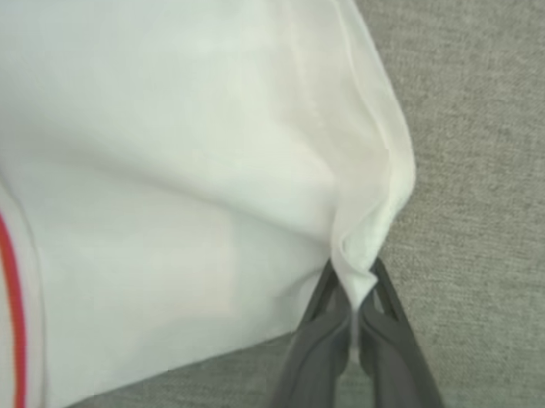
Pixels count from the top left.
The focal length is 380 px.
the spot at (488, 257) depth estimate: 9.4 centimeters
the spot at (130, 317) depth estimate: 10.6 centimeters
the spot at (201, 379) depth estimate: 10.4 centimeters
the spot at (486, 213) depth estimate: 9.5 centimeters
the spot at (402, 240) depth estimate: 9.7 centimeters
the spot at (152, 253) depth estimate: 10.5 centimeters
